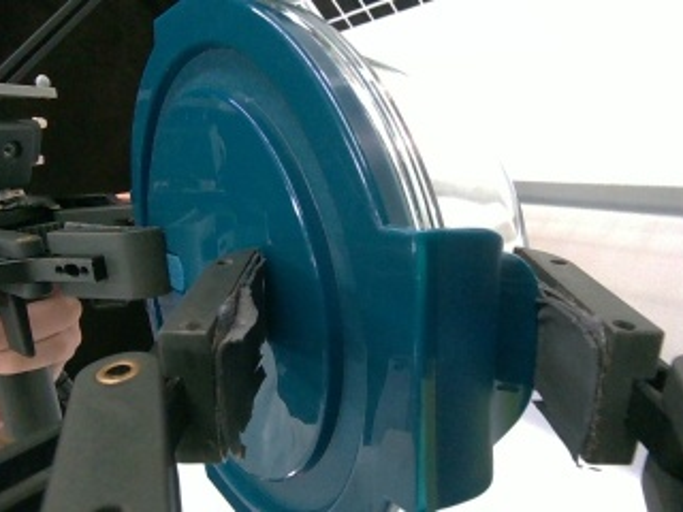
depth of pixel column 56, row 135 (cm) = 104.7
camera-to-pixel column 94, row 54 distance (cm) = 104.2
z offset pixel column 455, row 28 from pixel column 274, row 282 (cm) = 55.9
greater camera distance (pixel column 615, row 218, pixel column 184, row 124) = pixel column 615, row 218
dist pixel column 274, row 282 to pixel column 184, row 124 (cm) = 6.5
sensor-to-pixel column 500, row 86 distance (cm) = 52.1
